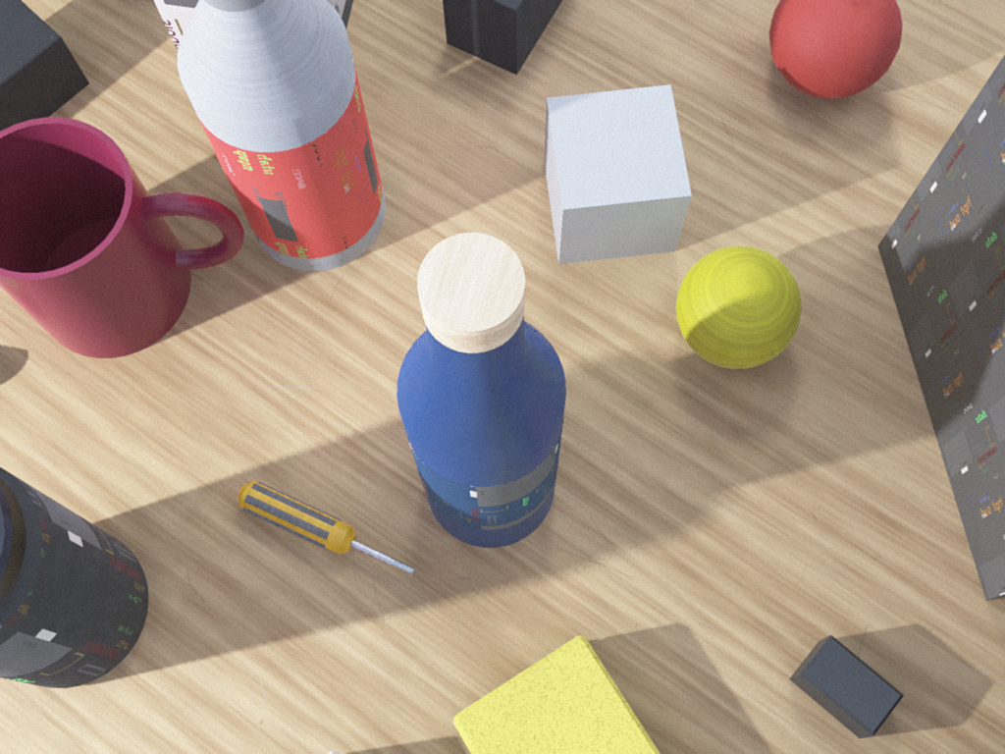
Would the spot at pixel (720, 437) be more than 40 inches from the camera in this shot?
A) No
B) Yes
A)
The cube at (615, 174) and the block at (846, 687): distance?
A) 5.9 inches
B) 9.6 inches
B)
what depth is the bottle at (482, 396) at
A) 3.8 inches
B) 28.7 inches
C) 14.6 inches
D) 7.5 inches
C)
Camera-to-ball at (738, 307) range?
A) 20.2 inches
B) 12.2 inches
A)
Estimate, in the real 3D scene, the distance from the bottle at (482, 396) to the spot at pixel (160, 301).
A) 4.9 inches
B) 2.5 inches
C) 1.3 inches
D) 9.4 inches
D)
